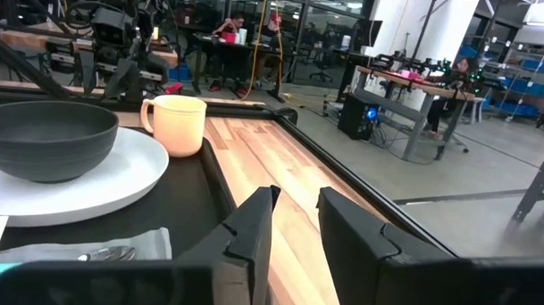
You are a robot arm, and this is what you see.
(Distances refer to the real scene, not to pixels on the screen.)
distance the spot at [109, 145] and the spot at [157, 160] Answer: 7.7cm
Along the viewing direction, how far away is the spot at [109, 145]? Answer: 38.2cm
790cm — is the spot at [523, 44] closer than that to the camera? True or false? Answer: true
